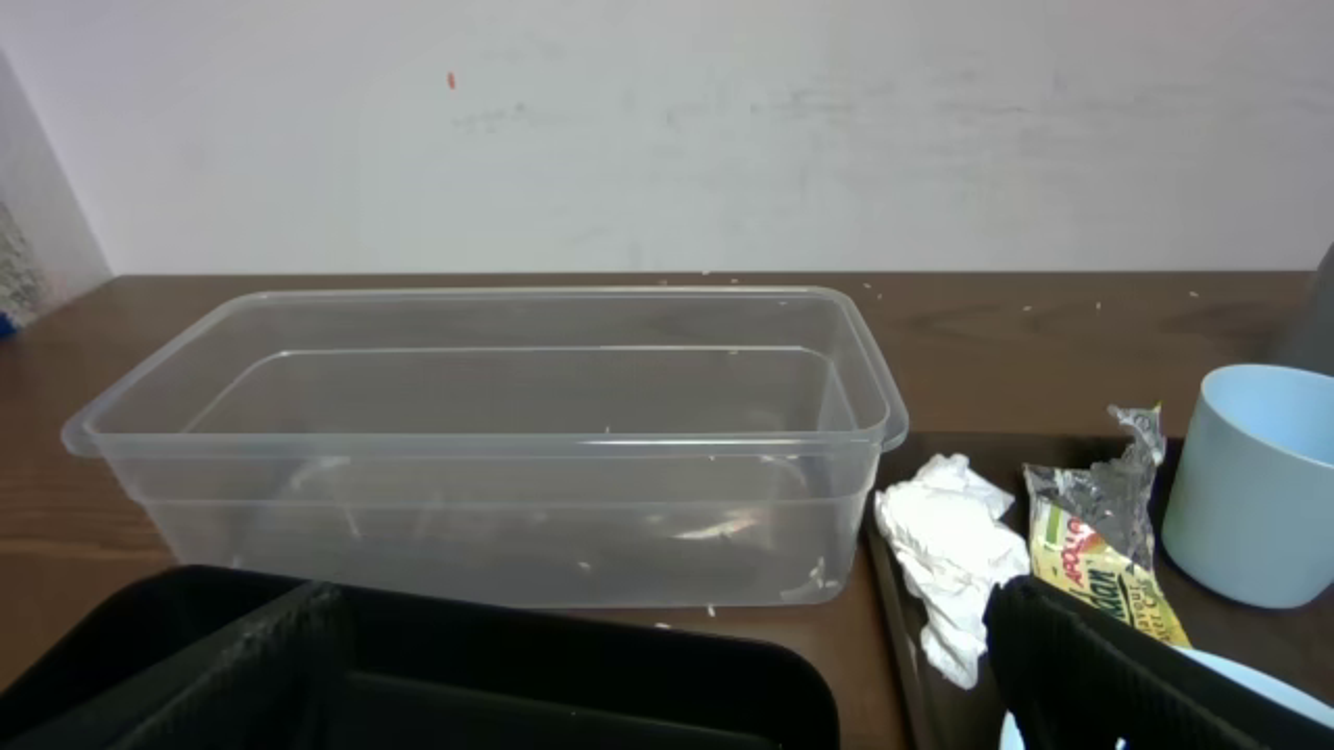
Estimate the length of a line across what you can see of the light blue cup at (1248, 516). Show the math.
Physical size ≈ 10.1 cm
Edges: (1248, 365), (1248, 603)
Size in the image = 603 - 365 = 238 px
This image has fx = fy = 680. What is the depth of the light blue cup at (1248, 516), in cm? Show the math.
Distance = focal length · physical size / size in the image = 680 · 10.1 / 238 = 28.9 cm
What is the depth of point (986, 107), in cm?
53.3
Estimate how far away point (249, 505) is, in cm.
25.8
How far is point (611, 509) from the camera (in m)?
0.26
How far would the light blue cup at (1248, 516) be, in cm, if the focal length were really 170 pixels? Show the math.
Distance = focal length · physical size / size in the image = 170 · 10.1 / 238 = 7.2 cm
